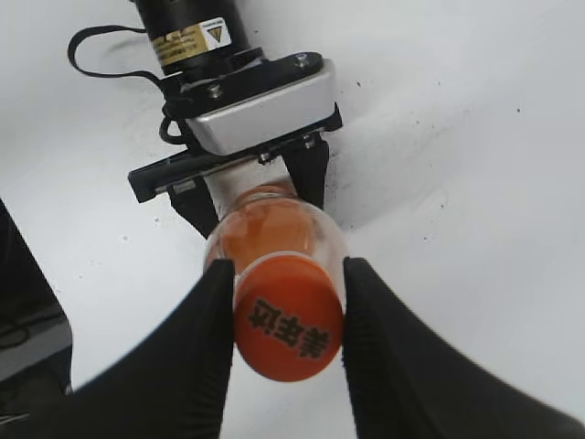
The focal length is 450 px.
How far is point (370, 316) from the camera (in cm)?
8.8
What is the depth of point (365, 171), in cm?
35.4
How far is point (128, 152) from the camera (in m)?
0.346
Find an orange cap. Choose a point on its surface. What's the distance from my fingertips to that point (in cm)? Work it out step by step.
Where the fingertips would meet: at (290, 296), depth ≈ 12.1 cm
Orange cap: at (287, 313), depth ≈ 10.8 cm
Forward = object depth − fingertip depth = 10.8 − 12.1 = -1.3 cm
Right of the fingertips ≈ -0.1 cm
Down from the fingertips ≈ 0.1 cm
Straight-line distance = √(forward² + right² + down²) = √((-1.3)² + (-0.1)² + 0.1²) = 1.3 cm
